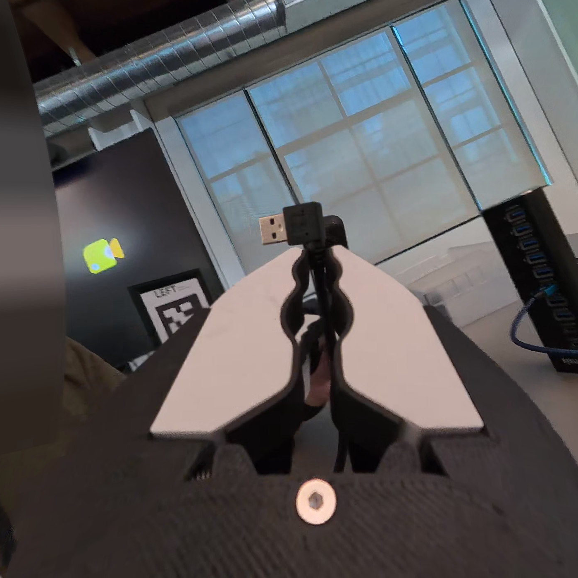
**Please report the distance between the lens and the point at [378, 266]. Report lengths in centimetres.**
The depth is 298.8 cm.

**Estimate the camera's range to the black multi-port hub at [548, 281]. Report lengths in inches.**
Its depth is about 10.3 in.

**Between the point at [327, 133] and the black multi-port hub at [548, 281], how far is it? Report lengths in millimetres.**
About 3201 mm.

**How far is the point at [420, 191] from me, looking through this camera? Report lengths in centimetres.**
I'd say 302.4 cm.

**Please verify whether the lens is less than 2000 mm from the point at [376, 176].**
No.

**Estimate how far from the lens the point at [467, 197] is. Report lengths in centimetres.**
About 298.2 cm from the camera.

